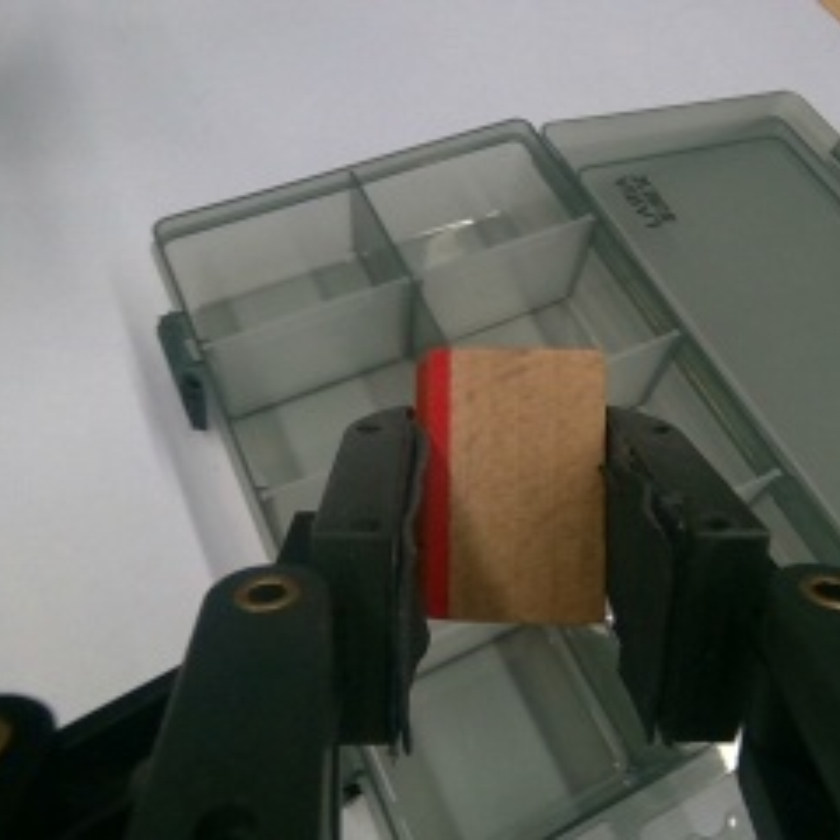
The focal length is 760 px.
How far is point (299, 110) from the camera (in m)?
0.312
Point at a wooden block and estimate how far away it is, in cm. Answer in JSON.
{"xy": [509, 481], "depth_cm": 8.3}
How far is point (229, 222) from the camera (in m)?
0.233
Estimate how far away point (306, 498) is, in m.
0.194
